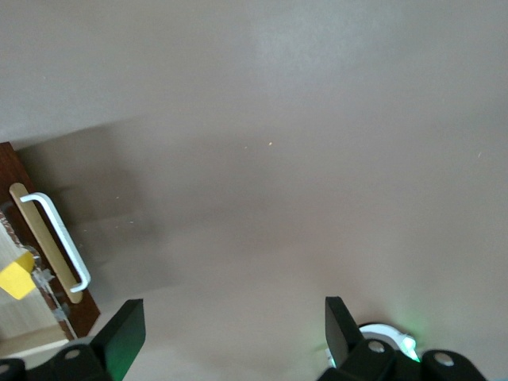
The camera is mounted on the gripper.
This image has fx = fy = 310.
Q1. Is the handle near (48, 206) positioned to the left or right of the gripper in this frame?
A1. left

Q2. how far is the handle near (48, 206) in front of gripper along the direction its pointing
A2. ~0.283 metres

